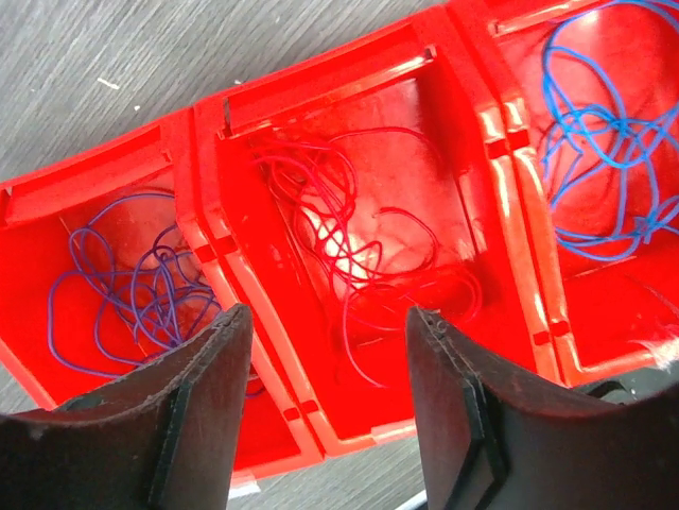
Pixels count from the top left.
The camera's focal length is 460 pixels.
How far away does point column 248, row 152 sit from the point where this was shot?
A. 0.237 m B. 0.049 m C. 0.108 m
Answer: A.
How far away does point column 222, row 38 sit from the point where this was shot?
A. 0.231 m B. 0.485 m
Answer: A.
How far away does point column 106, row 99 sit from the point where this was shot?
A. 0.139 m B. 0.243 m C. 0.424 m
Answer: B.
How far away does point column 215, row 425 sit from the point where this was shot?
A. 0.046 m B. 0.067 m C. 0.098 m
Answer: C.
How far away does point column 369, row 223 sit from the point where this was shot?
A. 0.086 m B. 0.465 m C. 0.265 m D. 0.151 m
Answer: C.
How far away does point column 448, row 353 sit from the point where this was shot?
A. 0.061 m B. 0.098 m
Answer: B.
